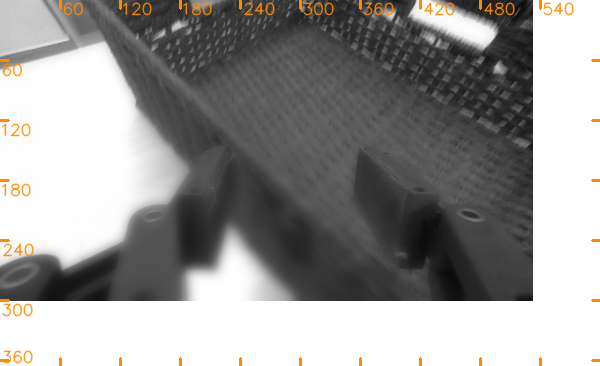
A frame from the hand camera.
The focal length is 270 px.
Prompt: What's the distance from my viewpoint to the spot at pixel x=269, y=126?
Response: 27.2 cm

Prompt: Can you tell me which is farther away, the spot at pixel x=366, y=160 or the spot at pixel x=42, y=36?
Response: the spot at pixel x=42, y=36

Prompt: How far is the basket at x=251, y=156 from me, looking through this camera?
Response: 10.0 cm

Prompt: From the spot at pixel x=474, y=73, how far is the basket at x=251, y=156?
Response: 28.4 cm

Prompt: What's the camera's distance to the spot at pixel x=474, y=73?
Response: 27.1 cm

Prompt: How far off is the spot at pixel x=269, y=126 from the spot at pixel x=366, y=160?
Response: 18.3 cm

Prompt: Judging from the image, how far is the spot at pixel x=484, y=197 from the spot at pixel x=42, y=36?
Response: 159.3 cm

